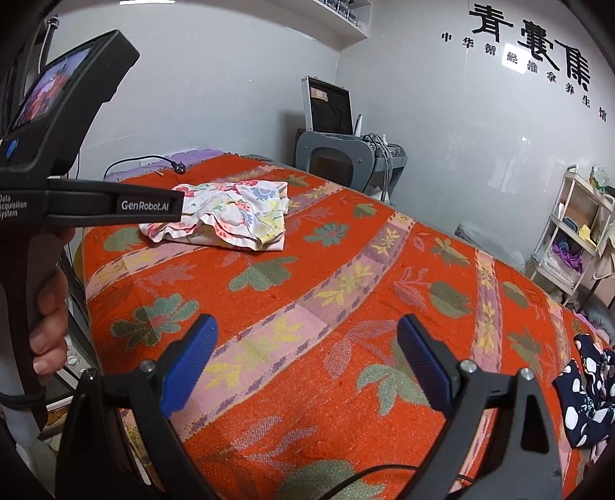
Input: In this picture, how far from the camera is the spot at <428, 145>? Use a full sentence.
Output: The depth of the spot at <428, 145> is 106.4 centimeters.
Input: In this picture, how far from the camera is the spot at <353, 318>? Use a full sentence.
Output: The depth of the spot at <353, 318> is 27.7 centimeters.
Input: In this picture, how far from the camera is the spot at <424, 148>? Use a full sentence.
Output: The depth of the spot at <424, 148> is 108.1 centimeters.
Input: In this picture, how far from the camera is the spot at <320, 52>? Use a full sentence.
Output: The depth of the spot at <320, 52> is 103.4 centimeters.
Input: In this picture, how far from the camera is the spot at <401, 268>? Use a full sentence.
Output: The depth of the spot at <401, 268> is 38.3 centimeters.
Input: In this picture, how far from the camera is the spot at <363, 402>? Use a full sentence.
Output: The depth of the spot at <363, 402> is 18.5 centimeters.
